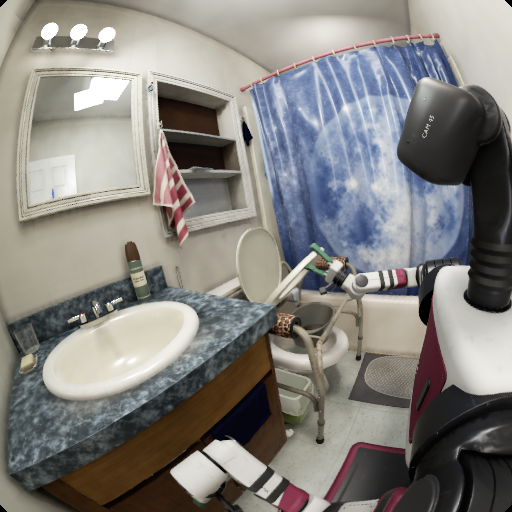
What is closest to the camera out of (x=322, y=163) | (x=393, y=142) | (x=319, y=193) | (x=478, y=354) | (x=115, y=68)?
(x=478, y=354)

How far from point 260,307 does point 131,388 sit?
0.394 metres

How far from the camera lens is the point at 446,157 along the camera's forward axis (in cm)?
11.7

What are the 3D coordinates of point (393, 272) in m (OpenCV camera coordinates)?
(0.443, 0.053, 0.595)

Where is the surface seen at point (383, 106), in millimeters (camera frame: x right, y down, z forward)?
(732, -858, 871)

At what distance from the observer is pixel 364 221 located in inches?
46.04

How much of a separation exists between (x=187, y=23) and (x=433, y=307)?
6.338ft

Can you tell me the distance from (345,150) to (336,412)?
58.92 inches

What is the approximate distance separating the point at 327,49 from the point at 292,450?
293.6 cm

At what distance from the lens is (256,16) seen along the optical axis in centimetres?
84.6

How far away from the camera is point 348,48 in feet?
2.630

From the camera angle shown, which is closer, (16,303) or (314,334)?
(16,303)

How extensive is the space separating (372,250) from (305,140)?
80.8cm

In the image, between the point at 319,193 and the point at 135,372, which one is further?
the point at 319,193

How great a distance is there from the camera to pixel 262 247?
1.114 meters

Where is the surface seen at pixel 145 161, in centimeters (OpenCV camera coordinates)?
(-49.1, -41.9, 80.6)

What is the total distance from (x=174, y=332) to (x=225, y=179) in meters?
1.125

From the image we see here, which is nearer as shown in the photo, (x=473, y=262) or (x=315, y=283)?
(x=473, y=262)

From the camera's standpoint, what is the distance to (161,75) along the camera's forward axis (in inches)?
31.33

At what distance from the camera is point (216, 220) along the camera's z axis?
1.176 meters

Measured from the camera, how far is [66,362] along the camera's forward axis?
14.99 inches

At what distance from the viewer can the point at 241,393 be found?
0.509 meters

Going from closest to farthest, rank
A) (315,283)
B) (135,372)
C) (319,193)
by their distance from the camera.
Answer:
(135,372)
(319,193)
(315,283)
